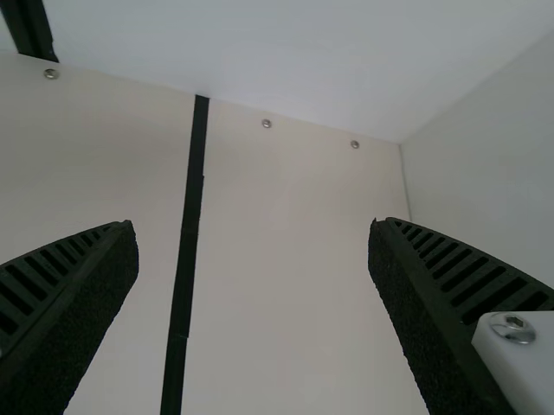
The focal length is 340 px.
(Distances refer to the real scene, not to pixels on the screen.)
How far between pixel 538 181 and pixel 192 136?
382 millimetres

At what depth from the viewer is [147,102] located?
0.409 m

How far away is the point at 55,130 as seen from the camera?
358 millimetres

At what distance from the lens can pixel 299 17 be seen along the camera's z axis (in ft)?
1.113

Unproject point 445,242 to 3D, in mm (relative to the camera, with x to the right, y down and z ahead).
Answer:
(46, 10, 93)

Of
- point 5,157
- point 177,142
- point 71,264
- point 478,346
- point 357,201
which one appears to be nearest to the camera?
point 478,346

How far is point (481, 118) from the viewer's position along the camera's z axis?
1.361ft

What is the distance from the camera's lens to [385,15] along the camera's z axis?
33.8cm

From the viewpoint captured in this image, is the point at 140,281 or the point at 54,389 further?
the point at 140,281

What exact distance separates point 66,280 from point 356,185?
43.8cm

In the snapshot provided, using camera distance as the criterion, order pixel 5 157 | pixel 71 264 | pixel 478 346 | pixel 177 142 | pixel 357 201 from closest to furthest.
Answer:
1. pixel 478 346
2. pixel 71 264
3. pixel 5 157
4. pixel 177 142
5. pixel 357 201

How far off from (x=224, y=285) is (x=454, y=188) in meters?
0.315

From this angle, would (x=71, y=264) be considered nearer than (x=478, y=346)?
No

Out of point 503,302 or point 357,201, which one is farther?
point 357,201

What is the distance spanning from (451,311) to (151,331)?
1.021ft

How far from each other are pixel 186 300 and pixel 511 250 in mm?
346

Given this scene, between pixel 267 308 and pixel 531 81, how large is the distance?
1.240 ft

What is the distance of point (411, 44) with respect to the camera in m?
0.371

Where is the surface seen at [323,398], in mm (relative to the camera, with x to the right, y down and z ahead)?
(48, 203, 358)

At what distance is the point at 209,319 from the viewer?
13.62 inches

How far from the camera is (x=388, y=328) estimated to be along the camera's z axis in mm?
419

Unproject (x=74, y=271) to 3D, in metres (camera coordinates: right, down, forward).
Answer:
(-0.051, 0.016, 0.084)

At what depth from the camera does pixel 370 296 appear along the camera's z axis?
1.396 ft
